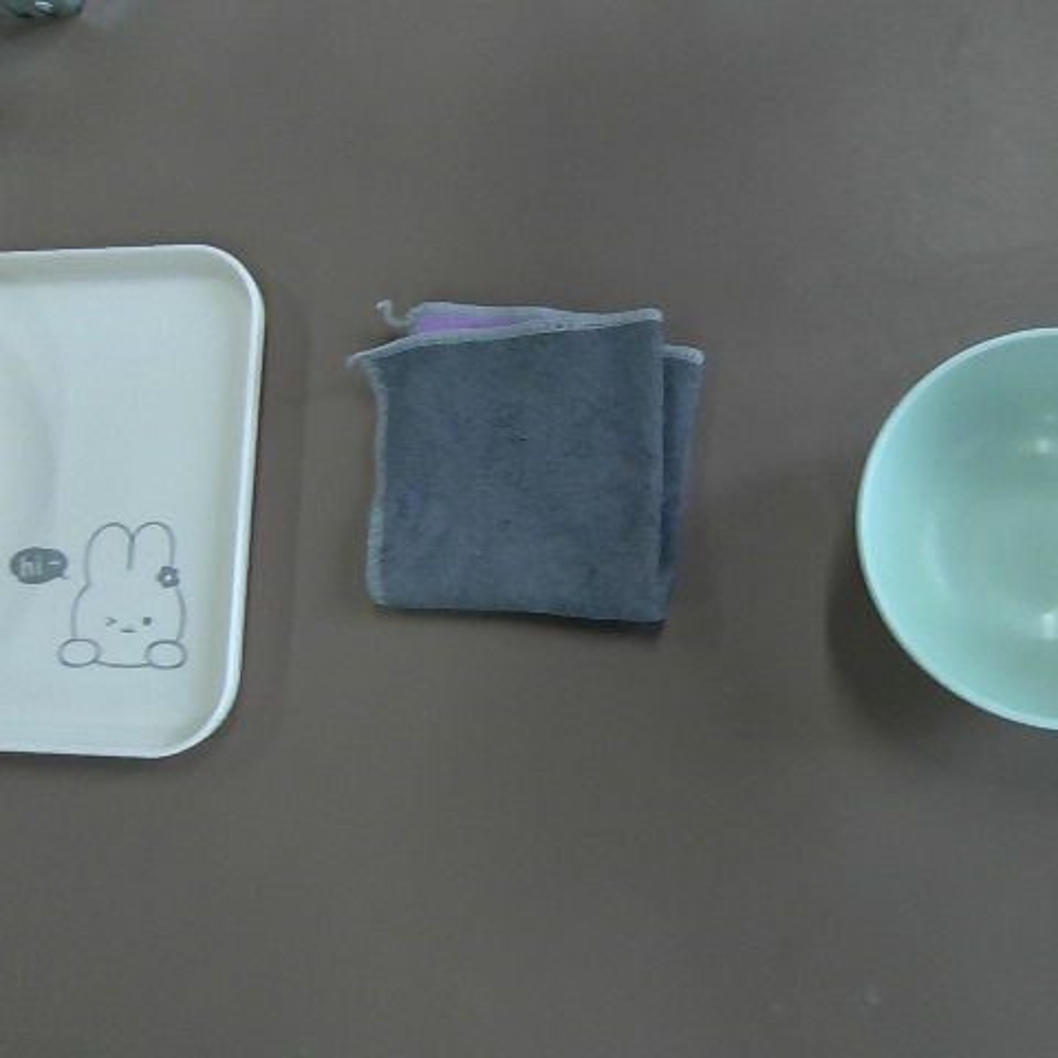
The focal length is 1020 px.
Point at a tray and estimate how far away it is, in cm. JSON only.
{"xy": [113, 362], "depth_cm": 45.6}
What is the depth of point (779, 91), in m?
0.430
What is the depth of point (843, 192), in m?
0.420
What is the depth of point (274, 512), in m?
0.436
